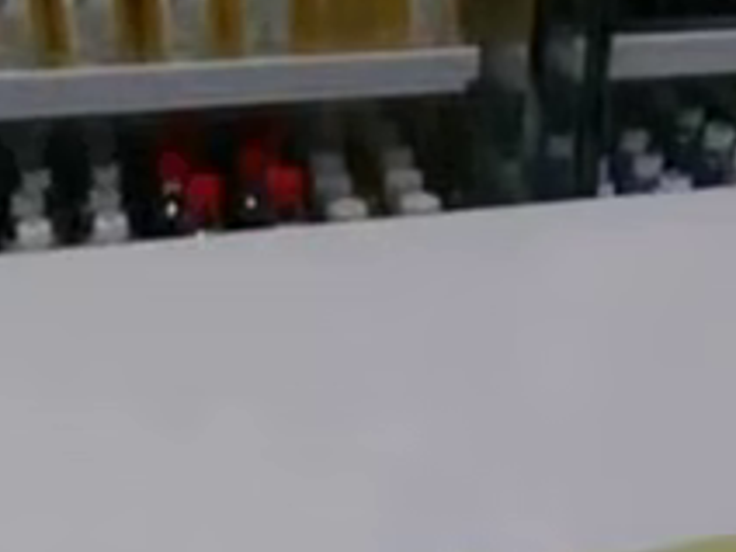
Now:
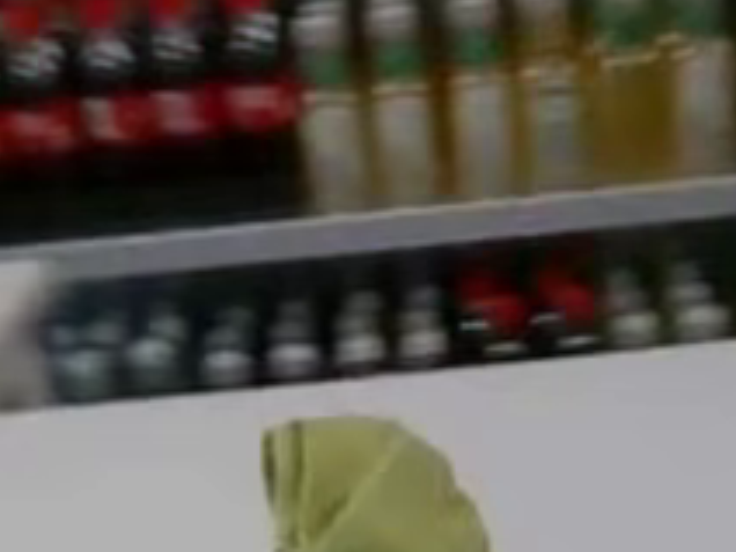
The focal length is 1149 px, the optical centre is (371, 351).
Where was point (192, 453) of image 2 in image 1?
out of view
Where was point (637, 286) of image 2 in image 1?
[346, 171]
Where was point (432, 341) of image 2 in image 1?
[116, 225]
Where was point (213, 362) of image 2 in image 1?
out of view
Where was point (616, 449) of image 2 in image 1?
[389, 338]
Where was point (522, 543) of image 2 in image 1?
[283, 464]
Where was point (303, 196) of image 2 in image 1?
out of view
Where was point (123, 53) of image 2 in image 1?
out of view
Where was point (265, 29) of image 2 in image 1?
out of view
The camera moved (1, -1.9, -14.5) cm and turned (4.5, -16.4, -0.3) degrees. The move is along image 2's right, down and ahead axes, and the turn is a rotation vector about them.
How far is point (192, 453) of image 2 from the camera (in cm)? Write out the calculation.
Same point in image 1: out of view, so can't triangulate
Estimated depth ≈ 61.2 cm
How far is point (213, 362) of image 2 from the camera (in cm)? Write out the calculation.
Same point in image 1: out of view, so can't triangulate
Estimated depth ≈ 124.3 cm
